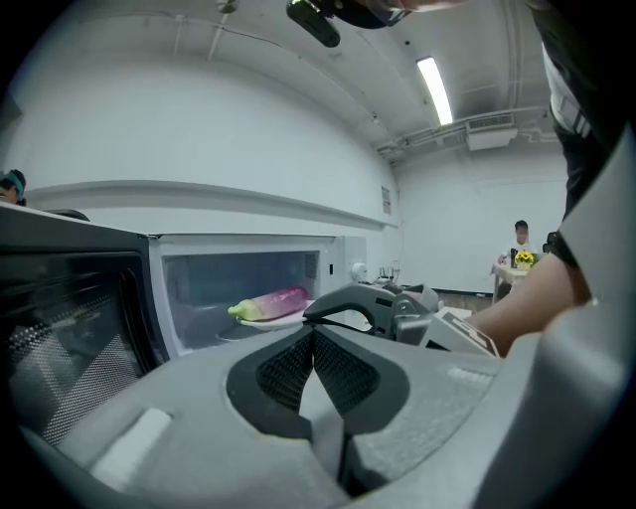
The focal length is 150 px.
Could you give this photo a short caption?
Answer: Gripper facing an open microwave
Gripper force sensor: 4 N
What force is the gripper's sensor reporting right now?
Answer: 4 N
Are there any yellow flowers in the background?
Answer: Yes, on the table at the right.
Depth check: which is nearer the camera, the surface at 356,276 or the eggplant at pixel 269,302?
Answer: Should be the eggplant at pixel 269,302.
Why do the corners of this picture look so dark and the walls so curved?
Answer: The view looks like it was taken through a wide fisheye lens, which bends straight lines and darkens the corners.
